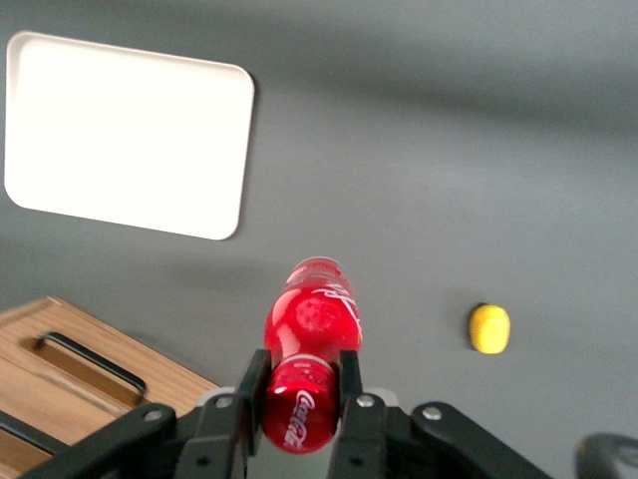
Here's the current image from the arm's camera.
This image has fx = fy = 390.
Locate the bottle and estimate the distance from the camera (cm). 309,344, 15.8 centimeters
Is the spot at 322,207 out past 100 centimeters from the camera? No.
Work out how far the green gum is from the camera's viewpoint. Not in frame.
